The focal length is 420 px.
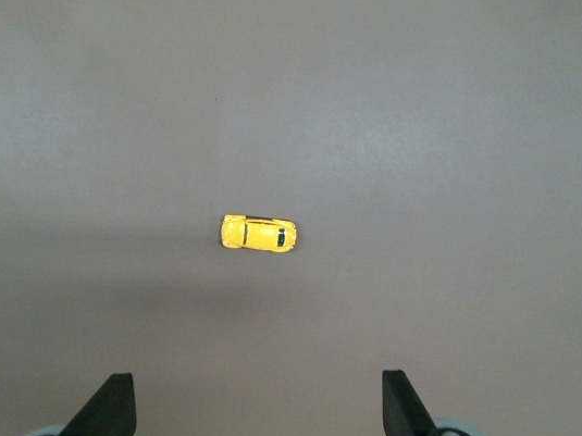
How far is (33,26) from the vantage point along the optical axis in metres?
0.588

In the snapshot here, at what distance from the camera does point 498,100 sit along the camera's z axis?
22.97 inches

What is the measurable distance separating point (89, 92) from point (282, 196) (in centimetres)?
31.1

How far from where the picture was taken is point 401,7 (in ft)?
1.886

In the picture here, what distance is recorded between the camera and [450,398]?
626mm

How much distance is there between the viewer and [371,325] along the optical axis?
619mm

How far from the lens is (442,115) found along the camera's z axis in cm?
58.7

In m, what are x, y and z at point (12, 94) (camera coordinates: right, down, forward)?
(-0.400, -0.178, 0.598)

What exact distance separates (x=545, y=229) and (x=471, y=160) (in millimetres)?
147

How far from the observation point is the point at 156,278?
2.033 ft

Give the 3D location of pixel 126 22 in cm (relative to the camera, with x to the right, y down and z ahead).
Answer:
(-22.9, -27.3, 58.5)

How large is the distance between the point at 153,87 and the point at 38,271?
324 millimetres

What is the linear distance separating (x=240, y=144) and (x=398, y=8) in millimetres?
284

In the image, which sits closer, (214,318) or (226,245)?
(226,245)

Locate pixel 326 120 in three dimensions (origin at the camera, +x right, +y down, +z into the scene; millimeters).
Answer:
(50, -137, 592)

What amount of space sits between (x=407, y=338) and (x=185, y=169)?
408 millimetres

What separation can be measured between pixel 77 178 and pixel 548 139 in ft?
2.206

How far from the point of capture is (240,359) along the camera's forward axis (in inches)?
24.75

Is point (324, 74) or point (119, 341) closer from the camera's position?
point (324, 74)

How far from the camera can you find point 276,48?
1.916 feet
